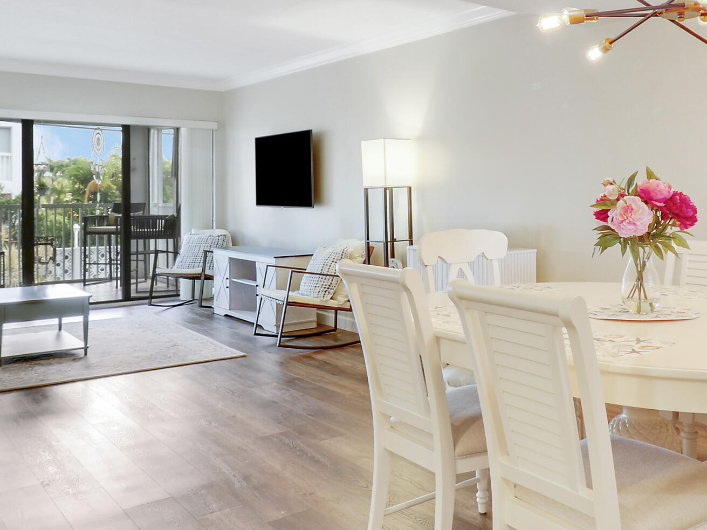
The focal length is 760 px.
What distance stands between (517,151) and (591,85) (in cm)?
73

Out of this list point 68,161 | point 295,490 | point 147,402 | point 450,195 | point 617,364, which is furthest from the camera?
point 68,161

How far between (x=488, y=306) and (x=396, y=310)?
20.5 inches

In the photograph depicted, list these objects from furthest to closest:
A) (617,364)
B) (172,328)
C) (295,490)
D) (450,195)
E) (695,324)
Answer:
(172,328), (450,195), (295,490), (695,324), (617,364)

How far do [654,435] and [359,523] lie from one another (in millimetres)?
1316

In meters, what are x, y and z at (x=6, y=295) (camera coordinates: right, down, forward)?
(-2.35, 0.19, 5.91)

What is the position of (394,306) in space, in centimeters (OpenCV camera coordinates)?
(13, 11, 212)

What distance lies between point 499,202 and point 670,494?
3376mm

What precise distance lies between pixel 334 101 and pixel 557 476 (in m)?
5.40

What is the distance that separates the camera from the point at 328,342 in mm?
5998

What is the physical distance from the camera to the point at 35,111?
7804 mm

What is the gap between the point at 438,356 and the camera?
206cm

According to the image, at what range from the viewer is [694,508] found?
1.63 m

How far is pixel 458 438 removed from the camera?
2.19m

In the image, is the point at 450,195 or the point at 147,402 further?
the point at 450,195

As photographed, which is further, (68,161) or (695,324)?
(68,161)

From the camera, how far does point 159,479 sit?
3316 millimetres

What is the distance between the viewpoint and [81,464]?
3557mm

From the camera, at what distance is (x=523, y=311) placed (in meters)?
1.52

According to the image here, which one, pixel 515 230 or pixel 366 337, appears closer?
pixel 366 337

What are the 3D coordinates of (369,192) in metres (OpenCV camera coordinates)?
(0.17, -0.59, 6.13)

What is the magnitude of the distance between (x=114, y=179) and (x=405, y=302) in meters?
6.84

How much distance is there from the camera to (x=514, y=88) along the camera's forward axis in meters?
4.68
